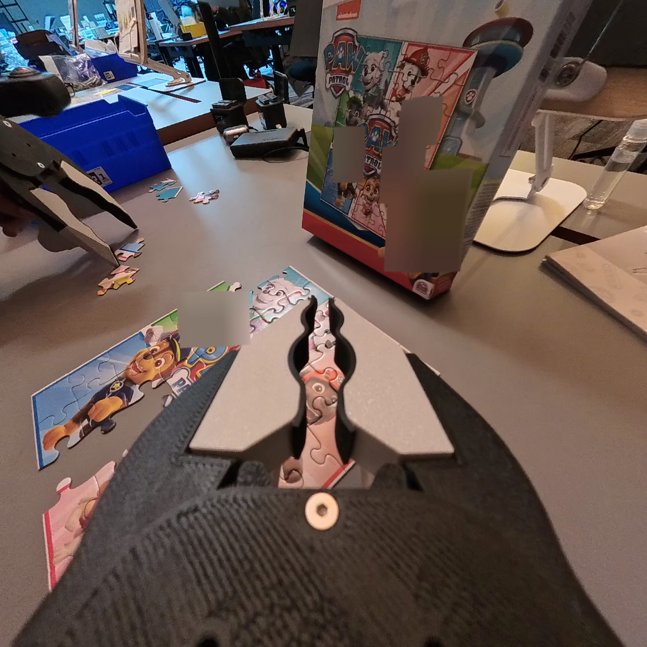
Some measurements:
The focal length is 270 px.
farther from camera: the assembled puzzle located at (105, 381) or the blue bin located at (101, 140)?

The blue bin sits farther back.

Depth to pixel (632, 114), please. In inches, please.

Its depth is about 6.3 inches.

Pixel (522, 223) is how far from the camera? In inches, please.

Depth: 11.6 inches.

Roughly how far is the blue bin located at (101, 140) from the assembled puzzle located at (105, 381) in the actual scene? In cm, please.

roughly 46.6 centimeters

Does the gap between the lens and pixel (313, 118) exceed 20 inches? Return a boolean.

False

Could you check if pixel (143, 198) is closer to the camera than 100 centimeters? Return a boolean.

True

